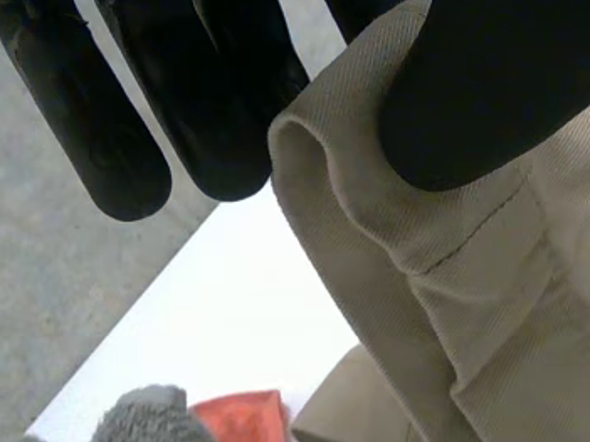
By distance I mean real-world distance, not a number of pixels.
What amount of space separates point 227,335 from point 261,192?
19.1 centimetres

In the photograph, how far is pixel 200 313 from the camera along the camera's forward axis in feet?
1.657

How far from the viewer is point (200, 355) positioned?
45.3 centimetres

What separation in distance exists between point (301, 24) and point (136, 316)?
0.358 metres

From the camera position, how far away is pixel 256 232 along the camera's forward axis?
54.4 cm

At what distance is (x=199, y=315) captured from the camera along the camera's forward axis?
19.78 inches

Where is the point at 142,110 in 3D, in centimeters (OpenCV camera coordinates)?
(-14.6, -10.7, 63.2)

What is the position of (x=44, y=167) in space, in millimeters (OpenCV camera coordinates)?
(-221, -48, 585)

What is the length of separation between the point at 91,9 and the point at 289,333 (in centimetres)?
37.8

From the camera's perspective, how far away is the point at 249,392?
35.7 cm

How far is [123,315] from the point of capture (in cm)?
62.4

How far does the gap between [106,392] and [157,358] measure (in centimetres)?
5.7

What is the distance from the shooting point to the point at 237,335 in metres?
0.439

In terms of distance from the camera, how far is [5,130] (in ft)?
1.859

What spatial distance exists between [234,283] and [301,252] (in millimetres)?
68

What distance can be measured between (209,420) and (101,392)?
212mm

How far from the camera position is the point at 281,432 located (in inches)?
12.06

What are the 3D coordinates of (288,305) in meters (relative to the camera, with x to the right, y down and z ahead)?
(-0.004, 0.053, 0.422)
